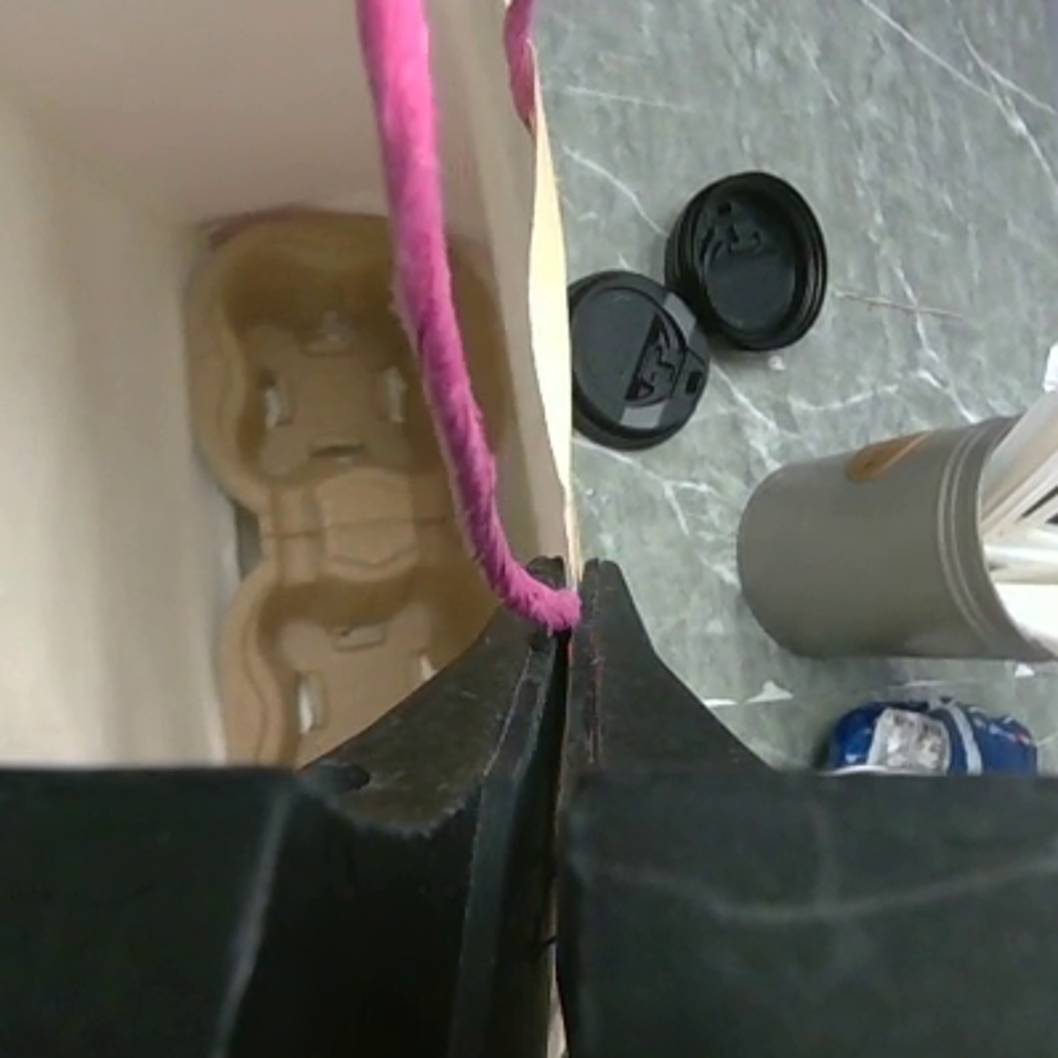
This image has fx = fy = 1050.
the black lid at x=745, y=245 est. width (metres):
0.092
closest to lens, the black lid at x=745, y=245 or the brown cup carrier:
brown cup carrier
